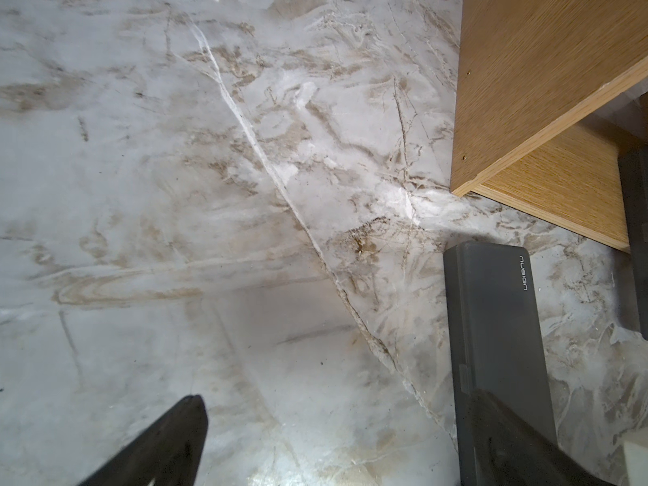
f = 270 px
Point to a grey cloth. This photo doesn't show any grey cloth.
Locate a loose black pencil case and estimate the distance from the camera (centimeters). x=491, y=320, 20.6 cm
